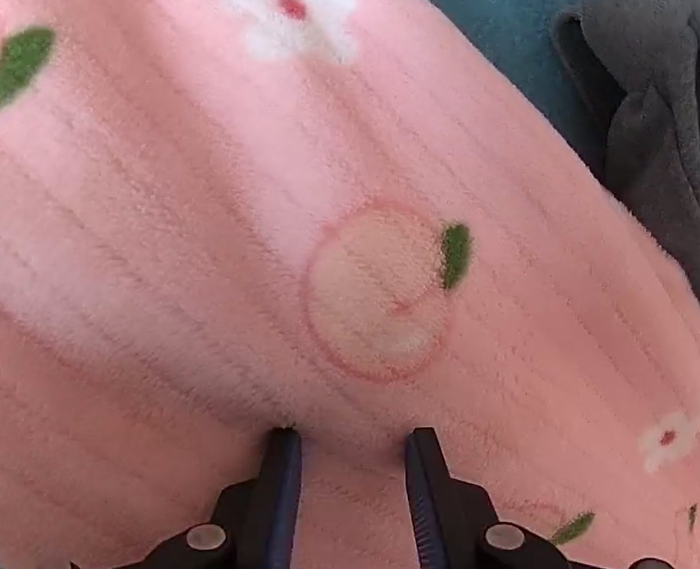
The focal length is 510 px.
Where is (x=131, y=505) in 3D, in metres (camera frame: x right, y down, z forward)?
(-0.050, 0.050, 0.099)

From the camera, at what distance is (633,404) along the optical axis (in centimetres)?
15.6

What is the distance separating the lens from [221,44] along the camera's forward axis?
0.106 metres

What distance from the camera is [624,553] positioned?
0.154m

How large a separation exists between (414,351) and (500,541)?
0.058m

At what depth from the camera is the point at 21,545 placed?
0.089 metres

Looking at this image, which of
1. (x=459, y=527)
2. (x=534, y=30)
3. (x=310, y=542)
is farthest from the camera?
(x=534, y=30)

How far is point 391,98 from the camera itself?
0.124m

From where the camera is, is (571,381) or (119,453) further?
(571,381)

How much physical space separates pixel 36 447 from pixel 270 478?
5.4cm

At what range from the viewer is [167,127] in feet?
0.336

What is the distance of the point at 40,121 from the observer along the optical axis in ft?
0.301

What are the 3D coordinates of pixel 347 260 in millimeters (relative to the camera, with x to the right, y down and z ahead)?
(-1, -5, 117)

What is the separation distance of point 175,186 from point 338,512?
0.088 meters

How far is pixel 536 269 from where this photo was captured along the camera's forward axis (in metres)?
0.139

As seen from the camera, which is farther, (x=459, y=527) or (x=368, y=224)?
(x=368, y=224)
